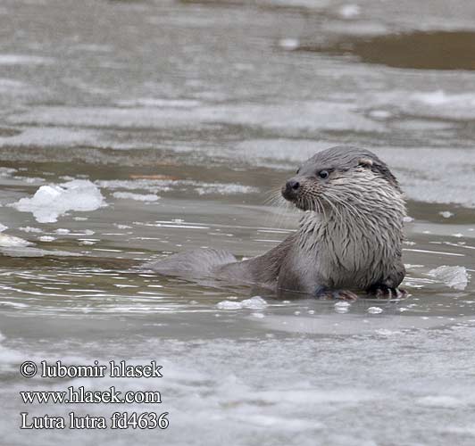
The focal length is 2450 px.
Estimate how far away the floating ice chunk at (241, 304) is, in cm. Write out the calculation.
Edge pixels: (216, 304), (267, 304)
Physical span ≈ 17.0 cm
Span in the image = 267 - 216 = 51 px
Depth = focal length · physical span / span in the image = 2450 · 17.0 / 51 = 816.7 cm
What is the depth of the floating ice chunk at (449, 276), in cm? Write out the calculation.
Edge pixels: (429, 271), (467, 285)
Physical span ≈ 15.5 cm
Span in the image = √((467 - 429)² + (285 - 271)²) = 40 px
Depth = focal length · physical span / span in the image = 2450 · 15.5 / 40 = 949.4 cm
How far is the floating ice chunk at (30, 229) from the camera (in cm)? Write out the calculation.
Edge pixels: (18, 229), (42, 230)
Physical span ≈ 10.3 cm
Span in the image = √((42 - 18)² + (230 - 229)²) = 24 px
Depth = focal length · physical span / span in the image = 2450 · 10.3 / 24 = 1051.5 cm
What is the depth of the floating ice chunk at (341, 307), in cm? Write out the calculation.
Edge pixels: (334, 305), (350, 305)
Physical span ≈ 5.5 cm
Span in the image = 350 - 334 = 16 px
Depth = focal length · physical span / span in the image = 2450 · 5.5 / 16 = 842.2 cm
